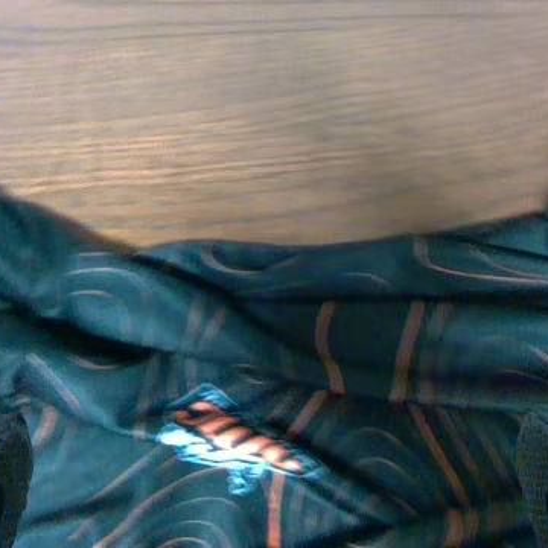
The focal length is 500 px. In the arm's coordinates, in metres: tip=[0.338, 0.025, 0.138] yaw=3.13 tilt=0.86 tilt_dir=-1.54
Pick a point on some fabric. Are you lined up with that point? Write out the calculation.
Fabric: pixel (271, 393)
Spot straight below the gripper: (282, 478)
Gap right in the picture ≈ -0.005 m
Gap up in the picture ≈ 0.039 m
Picture right, in the arm's axes = (cos(yaw), sin(yaw)) = (cos(3.13), sin(3.13)) = (-1.000, 0.012)
Picture up, in the arm's axes = (-sin(yaw), cos(yaw)) = (-0.012, -1.000)
Move = gap right × picture right + gap up × picture up = -0.005 × (-1.000, 0.012) + 0.039 × (-0.012, -1.000) = (0.005, -0.039) m
Target = tip + move = (0.338, 0.025) + (0.005, -0.039) = (0.343, -0.014) m
Distance to move = √(0.005² + (-0.039)²) = 0.039 m
Lined up (within 0.02 m)? 0.039 ≥ 0.02, so no
